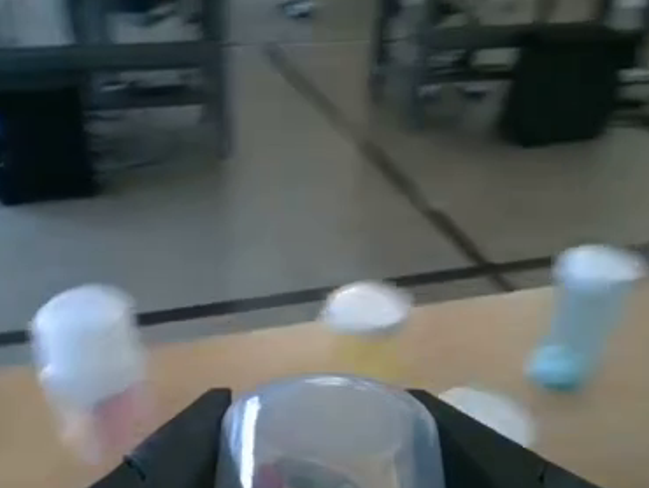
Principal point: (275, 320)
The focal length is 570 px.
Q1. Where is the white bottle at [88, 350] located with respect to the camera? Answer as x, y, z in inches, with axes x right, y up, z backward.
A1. (-2.4, -0.4, -7.4)

